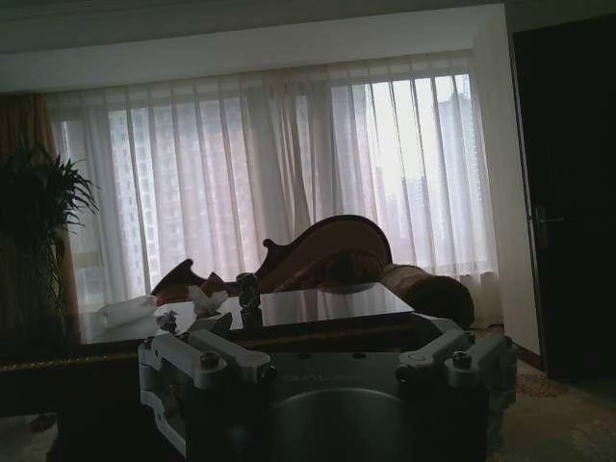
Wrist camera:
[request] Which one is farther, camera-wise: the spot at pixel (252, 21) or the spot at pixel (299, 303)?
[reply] spot at pixel (252, 21)
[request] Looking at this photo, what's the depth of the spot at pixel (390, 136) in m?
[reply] 3.05
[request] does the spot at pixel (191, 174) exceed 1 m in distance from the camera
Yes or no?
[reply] yes
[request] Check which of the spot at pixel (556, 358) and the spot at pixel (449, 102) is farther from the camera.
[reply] spot at pixel (449, 102)
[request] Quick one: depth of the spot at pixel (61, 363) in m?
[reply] 0.83
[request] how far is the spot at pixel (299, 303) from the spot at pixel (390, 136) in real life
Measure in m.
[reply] 2.34
